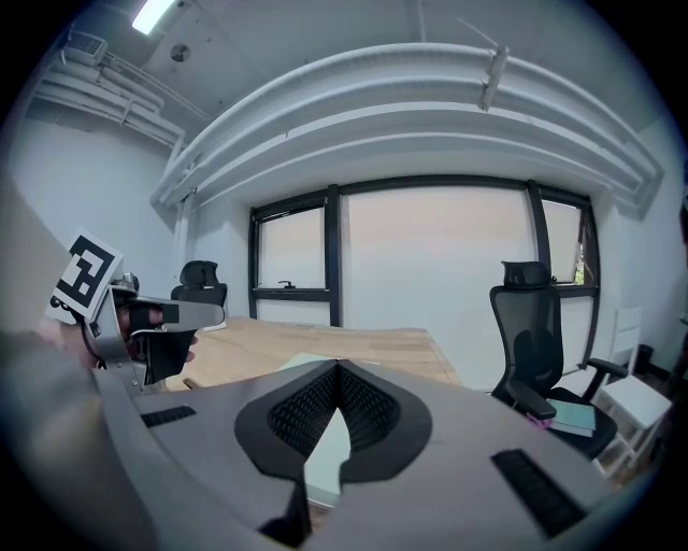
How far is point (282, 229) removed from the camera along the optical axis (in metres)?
1.459

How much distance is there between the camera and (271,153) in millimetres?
1032

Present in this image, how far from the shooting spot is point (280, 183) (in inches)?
46.61

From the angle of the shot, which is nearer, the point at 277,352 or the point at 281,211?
the point at 277,352

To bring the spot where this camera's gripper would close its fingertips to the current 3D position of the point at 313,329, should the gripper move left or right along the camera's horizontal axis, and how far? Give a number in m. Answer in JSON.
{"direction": "left", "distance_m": 0.165}

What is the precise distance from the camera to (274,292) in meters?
1.454

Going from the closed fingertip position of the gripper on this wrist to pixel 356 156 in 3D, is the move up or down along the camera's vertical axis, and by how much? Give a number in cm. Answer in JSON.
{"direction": "up", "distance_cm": 87.5}

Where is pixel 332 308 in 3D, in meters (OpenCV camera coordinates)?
(-0.085, 0.222, 1.225)

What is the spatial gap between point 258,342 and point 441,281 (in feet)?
3.935

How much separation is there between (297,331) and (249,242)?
117.2cm

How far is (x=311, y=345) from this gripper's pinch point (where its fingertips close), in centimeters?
61.9

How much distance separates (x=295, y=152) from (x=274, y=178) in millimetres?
261

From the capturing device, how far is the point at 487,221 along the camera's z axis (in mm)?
953

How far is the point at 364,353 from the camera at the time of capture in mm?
587

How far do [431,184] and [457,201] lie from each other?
0.238 metres

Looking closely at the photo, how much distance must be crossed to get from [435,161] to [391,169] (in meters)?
0.317

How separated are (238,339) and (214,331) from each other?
0.238 metres

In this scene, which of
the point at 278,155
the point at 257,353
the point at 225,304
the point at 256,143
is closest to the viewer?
the point at 257,353

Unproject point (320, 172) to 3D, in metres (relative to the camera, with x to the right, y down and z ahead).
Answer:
(-0.172, -0.797, 1.085)

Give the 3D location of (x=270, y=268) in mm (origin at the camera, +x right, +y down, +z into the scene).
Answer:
(-720, -105, 1513)

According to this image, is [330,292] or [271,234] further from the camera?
[271,234]

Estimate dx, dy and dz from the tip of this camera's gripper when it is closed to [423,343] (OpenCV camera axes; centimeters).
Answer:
(34.5, 22.3, 52.3)

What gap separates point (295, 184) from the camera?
48.12 inches

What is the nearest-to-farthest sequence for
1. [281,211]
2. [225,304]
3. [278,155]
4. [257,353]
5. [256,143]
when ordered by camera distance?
[257,353] < [256,143] < [278,155] < [225,304] < [281,211]

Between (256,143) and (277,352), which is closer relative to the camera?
(277,352)

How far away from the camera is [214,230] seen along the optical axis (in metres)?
1.353

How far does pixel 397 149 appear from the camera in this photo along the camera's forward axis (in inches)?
33.65
